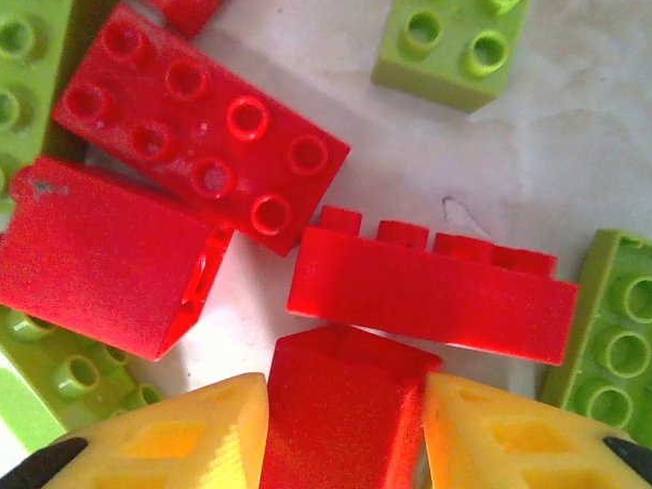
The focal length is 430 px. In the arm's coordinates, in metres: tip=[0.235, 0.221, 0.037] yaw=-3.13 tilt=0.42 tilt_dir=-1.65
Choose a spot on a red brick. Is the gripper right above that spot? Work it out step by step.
Red brick: pixel (341, 391)
Spot straight below the gripper: (346, 394)
Error right in the image ≈ -0.001 m
Error up in the image ≈ 0.002 m
Image right, in the arm's axes = (cos(yaw), sin(yaw)) = (cos(-3.13), sin(-3.13)) = (-1.000, -0.012)
Image up, in the arm's axes = (-sin(yaw), cos(yaw)) = (0.012, -1.000)
Move = error right × image right + error up × image up = -0.001 × (-1.000, -0.012) + 0.002 × (0.012, -1.000) = (0.001, -0.002) m
New position = tip + move = (0.235, 0.221) + (0.001, -0.002) = (0.236, 0.219) m
Distance to move = √(0.001² + (-0.002)²) = 0.002 m
Lined up (within 0.02 m)? 0.002 < 0.02, so yes
